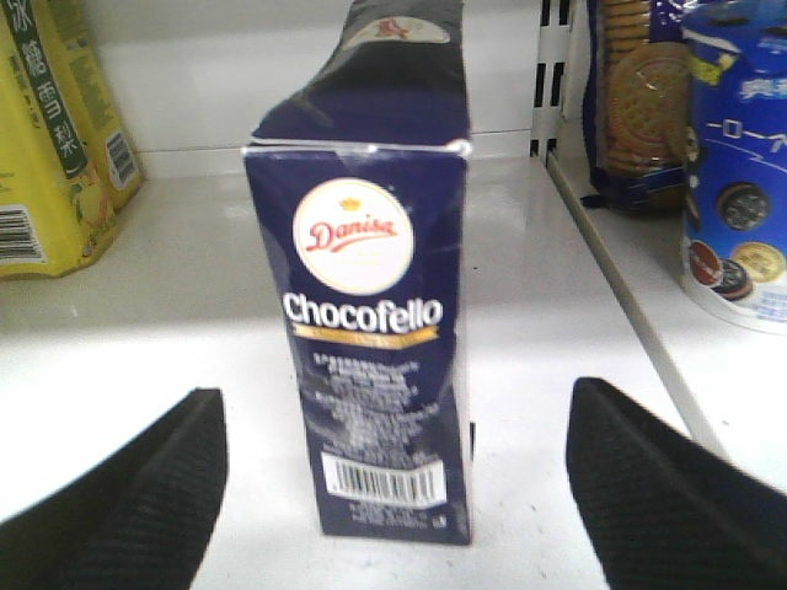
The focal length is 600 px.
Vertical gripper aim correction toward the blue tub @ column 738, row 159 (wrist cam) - Up.
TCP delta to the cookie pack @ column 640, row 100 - Right by 12.4 cm, up by 4.5 cm, forward by 21.4 cm.
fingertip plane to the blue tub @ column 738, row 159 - 11.0 cm.
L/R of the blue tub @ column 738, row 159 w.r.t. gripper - Right.
